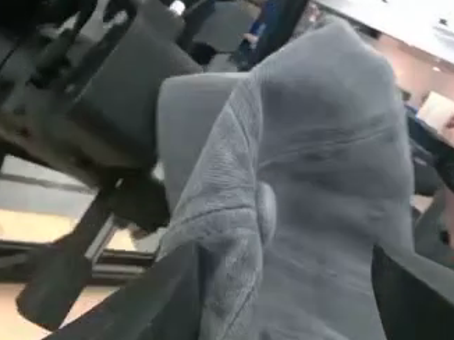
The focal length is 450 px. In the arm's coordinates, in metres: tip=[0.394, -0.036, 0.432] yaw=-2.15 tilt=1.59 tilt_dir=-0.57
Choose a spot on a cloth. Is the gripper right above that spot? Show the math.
Cloth: at (290, 179)
Spot straight below the gripper: below the image
Gap right in the image ≈ 0.000 m
Gap up in the image ≈ 0.026 m
Image right, in the arm's axes = (cos(yaw), sin(yaw)) = (cos(-2.15), sin(-2.15)) = (-0.547, -0.837)
Image up, in the arm's axes = (-sin(yaw), cos(yaw)) = (0.837, -0.547)
Move = gap right · image right + gap up · image up = 0.000 · (-0.547, -0.837) + 0.026 · (0.837, -0.547) = (0.022, -0.014) m
Target = tip + move = (0.394, -0.036) + (0.022, -0.014) = (0.416, -0.050) m
Length of the move = √(0.022² + (-0.014)²) = 0.026 m
Lined up (within 0.02 m)? 0.026 ≥ 0.02, so no
